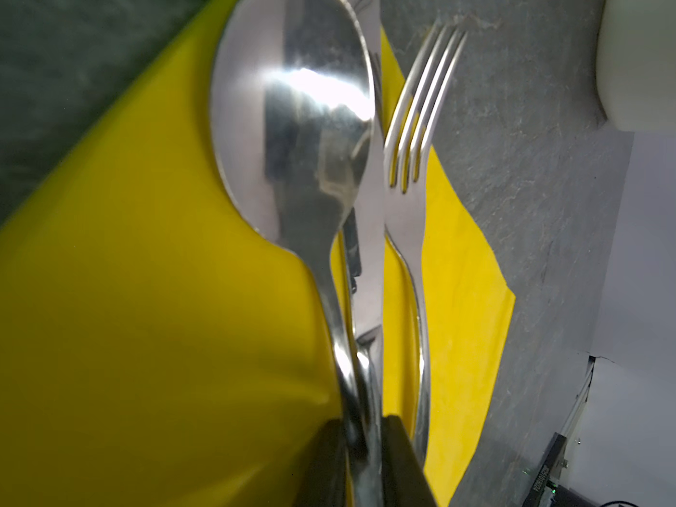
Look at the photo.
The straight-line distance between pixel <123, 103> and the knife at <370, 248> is 6.0cm.
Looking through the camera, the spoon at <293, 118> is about 6.3cm away.
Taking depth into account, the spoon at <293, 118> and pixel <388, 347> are 7.2cm apart.
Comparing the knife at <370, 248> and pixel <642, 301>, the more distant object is pixel <642, 301>.
